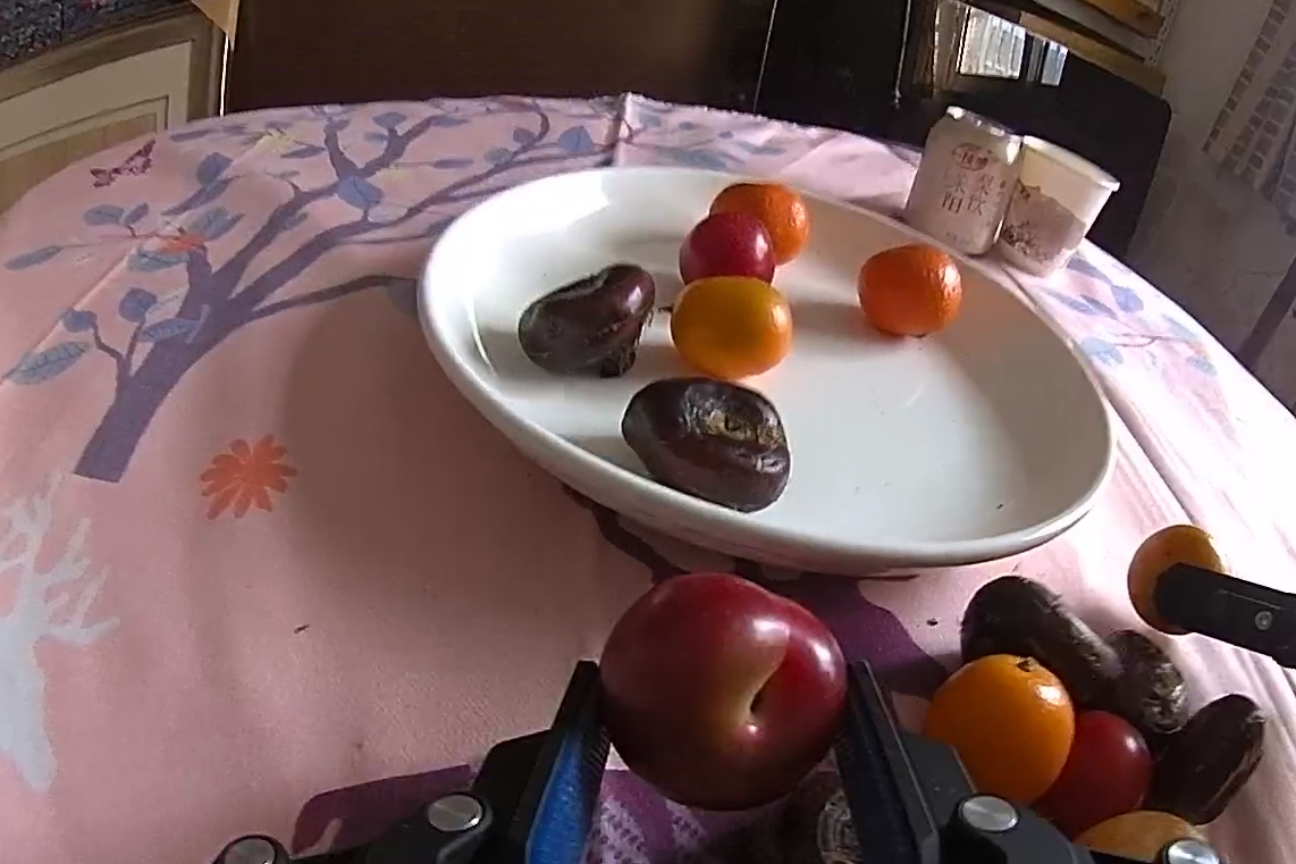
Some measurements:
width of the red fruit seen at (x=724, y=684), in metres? Close to 0.039 m.
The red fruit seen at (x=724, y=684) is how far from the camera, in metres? Estimated at 0.098 m.
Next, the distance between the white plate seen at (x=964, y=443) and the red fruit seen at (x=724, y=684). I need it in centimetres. Somewhere around 18.1 cm.
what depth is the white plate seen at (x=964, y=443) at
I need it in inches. It's 9.7 in away.
